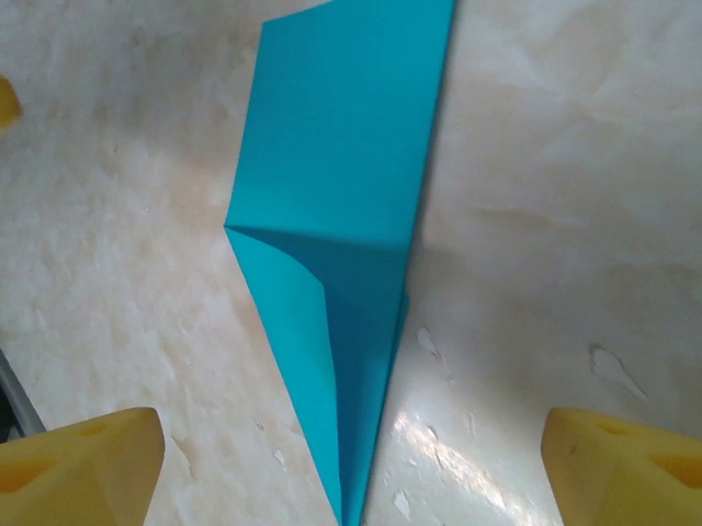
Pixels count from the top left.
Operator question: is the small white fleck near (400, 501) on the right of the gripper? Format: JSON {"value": true}
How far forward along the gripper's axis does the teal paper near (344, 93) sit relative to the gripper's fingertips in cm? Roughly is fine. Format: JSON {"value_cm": 11}
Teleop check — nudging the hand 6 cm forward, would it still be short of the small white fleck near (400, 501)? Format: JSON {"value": false}
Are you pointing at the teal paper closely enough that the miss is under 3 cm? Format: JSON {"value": false}
